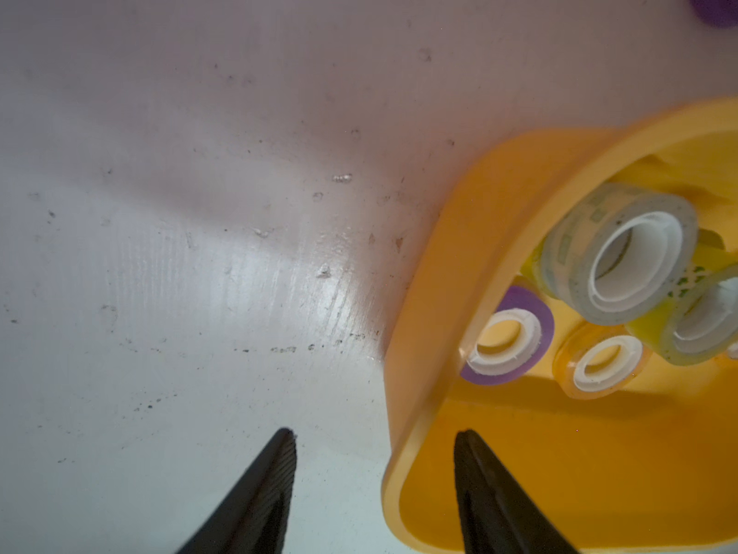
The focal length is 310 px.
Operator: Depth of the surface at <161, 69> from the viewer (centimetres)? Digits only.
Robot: 10
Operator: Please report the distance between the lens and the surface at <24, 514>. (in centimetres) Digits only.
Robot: 18
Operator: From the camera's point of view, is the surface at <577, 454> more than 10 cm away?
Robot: Yes
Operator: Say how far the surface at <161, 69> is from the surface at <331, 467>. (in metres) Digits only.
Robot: 0.20
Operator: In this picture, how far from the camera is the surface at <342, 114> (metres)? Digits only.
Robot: 0.11
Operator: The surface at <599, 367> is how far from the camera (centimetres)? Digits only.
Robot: 18
